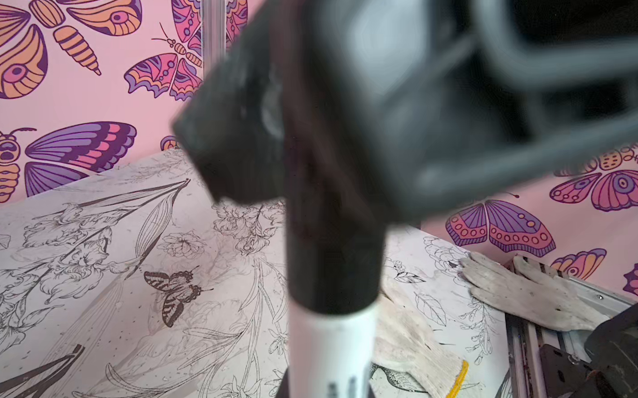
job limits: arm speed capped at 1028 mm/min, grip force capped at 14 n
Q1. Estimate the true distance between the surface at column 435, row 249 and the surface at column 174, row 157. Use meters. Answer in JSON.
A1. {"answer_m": 0.554}

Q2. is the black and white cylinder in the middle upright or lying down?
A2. upright

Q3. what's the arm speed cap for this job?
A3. the arm speed is capped at 1028 mm/min.

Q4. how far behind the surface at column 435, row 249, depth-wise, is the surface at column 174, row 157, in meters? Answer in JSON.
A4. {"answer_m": 0.098}

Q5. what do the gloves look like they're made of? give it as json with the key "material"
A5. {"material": "fabric"}

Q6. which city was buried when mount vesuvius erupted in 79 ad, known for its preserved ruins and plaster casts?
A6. that was pompeii.

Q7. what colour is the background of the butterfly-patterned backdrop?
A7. the backdrop's background is pink.

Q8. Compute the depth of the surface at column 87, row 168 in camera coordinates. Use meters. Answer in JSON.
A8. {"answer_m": 0.545}

